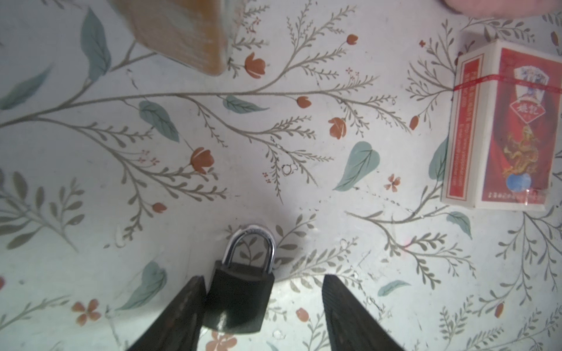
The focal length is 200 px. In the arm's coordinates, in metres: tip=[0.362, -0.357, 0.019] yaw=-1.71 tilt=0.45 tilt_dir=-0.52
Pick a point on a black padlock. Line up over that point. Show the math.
Black padlock: pixel (238, 294)
Where the gripper would land: (262, 284)
Offset right in the image ≈ -0.011 m
Offset up in the image ≈ -0.004 m
Image right, in the arm's axes = (cos(yaw), sin(yaw)) = (cos(-1.71), sin(-1.71)) = (-0.139, -0.990)
Image up, in the arm's axes = (-sin(yaw), cos(yaw)) = (0.990, -0.139)
Move = offset right × image right + offset up × image up = -0.011 × (-0.139, -0.990) + (-0.004) × (0.990, -0.139) = (-0.002, 0.011) m
New position = tip + move = (0.362, -0.357) + (-0.002, 0.011) = (0.360, -0.346) m
Length of the move = √((-0.002)² + 0.011²) = 0.011 m
Lined up already (within 0.02 m)? 0.011 < 0.02, so yes
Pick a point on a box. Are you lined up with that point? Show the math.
Box: pixel (479, 177)
Where the gripper would land: (262, 284)
Offset right in the image ≈ 0.126 m
Offset up in the image ≈ 0.047 m
Image right, in the arm's axes = (cos(yaw), sin(yaw)) = (cos(-1.71), sin(-1.71)) = (-0.139, -0.990)
Image up, in the arm's axes = (-sin(yaw), cos(yaw)) = (0.990, -0.139)
Move = offset right × image right + offset up × image up = 0.126 × (-0.139, -0.990) + 0.047 × (0.990, -0.139) = (0.029, -0.131) m
New position = tip + move = (0.362, -0.357) + (0.029, -0.131) = (0.391, -0.488) m
Length of the move = √(0.029² + (-0.131)²) = 0.134 m
Lined up (within 0.02 m)? 0.134 ≥ 0.02, so no
